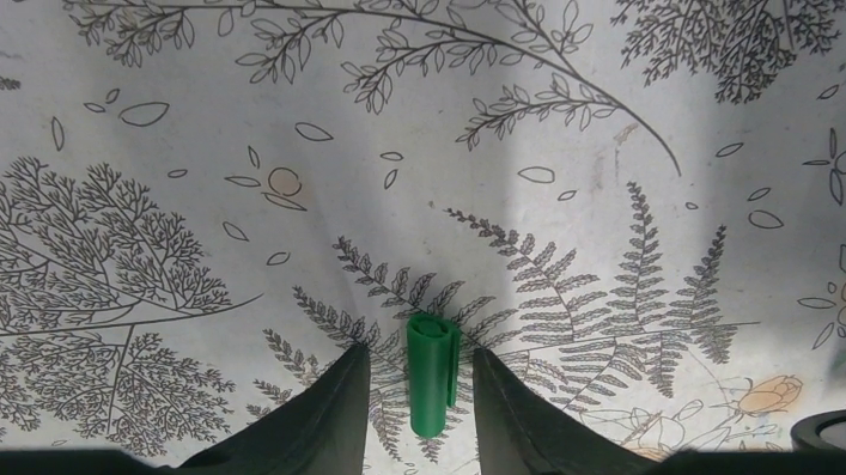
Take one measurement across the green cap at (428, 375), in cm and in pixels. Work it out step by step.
True size: about 1.4 cm
Endpoints: (409, 375), (456, 375)
Size in the image = 456 - 409 = 47 px
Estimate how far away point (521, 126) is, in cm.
11.3
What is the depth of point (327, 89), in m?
0.107
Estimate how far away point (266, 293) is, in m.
0.138
